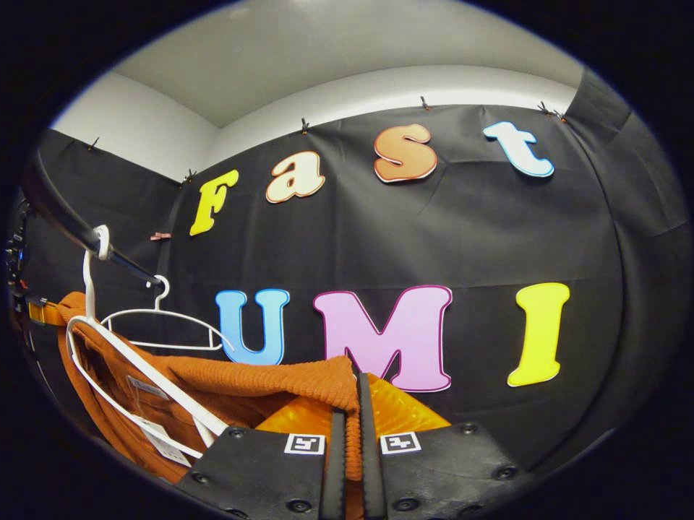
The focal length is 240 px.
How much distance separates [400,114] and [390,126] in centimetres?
8.8

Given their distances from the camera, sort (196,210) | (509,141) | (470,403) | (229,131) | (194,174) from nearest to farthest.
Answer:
(470,403) → (509,141) → (196,210) → (194,174) → (229,131)

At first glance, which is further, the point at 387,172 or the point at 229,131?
the point at 229,131

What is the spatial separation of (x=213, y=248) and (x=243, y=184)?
1.018ft

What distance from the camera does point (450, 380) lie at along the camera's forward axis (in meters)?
0.407

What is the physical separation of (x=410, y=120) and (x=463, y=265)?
589 millimetres

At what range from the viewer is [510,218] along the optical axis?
0.461m

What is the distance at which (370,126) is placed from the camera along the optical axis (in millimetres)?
688

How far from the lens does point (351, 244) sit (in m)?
0.599

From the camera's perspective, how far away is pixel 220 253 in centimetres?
75.1

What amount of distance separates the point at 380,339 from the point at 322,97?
6.232 feet

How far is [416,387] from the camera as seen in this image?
432 mm

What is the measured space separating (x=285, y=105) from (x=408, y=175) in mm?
1711

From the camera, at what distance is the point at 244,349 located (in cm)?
62.1

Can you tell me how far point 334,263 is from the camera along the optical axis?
1.980 feet

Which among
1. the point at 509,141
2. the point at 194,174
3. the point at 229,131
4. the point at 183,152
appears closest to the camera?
the point at 509,141

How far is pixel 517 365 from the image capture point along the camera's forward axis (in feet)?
1.160

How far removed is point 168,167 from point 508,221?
2062 millimetres

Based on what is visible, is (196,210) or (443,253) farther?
(196,210)

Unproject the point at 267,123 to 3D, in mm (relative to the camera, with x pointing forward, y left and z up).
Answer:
(1474, 648, 1256)

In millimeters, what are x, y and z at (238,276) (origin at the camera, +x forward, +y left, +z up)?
(699, 360, -62)

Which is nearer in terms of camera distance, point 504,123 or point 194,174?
point 504,123

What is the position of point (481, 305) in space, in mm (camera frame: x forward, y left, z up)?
(435, -294, -113)
